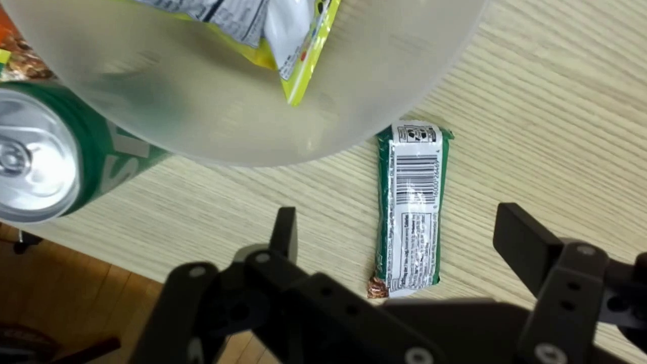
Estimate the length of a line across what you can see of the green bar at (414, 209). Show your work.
True size ≈ 3.9 cm
Endpoints: (379, 208), (441, 211)
Size in the image = sqrt((441 - 379)^2 + (211 - 208)^2) = 62 px
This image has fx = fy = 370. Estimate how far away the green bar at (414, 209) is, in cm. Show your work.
Distance from the camera = focal length * true size / size in the image = 370 * 3.9 / 62 = 23.3 cm
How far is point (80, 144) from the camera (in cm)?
14.1
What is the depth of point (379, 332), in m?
0.076
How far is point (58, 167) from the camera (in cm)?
14.1
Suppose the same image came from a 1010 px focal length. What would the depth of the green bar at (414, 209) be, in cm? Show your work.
Distance from the camera = focal length * true size / size in the image = 1010 * 3.9 / 62 = 63.5 cm
